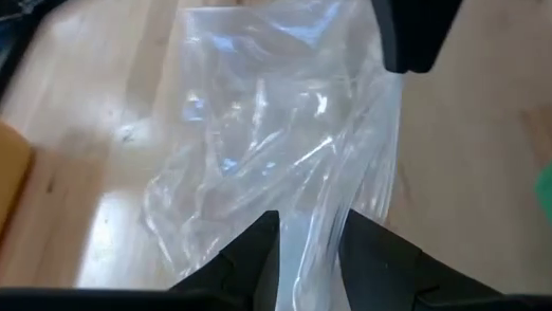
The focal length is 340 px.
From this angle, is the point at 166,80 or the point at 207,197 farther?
the point at 166,80

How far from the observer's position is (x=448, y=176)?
0.159 meters

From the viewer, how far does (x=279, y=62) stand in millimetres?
243

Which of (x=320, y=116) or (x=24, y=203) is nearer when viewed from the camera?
(x=320, y=116)

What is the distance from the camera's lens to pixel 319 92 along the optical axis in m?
0.213

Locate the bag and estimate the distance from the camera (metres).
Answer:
[281,152], 0.204 metres

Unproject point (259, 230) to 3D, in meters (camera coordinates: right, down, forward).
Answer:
(-0.004, 0.019, 0.086)

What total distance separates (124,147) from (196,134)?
7.9 centimetres

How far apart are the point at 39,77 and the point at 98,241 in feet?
1.066

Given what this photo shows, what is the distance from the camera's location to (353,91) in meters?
0.203

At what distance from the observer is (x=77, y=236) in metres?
0.259

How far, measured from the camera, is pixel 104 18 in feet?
1.466

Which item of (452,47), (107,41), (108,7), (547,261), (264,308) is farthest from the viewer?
(108,7)

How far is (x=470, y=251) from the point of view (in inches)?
5.52

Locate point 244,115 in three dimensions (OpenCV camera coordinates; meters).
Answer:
(-0.021, -0.027, 0.234)

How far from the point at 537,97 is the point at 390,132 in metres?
0.066

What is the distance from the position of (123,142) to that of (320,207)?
0.640ft

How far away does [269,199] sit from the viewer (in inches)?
7.59
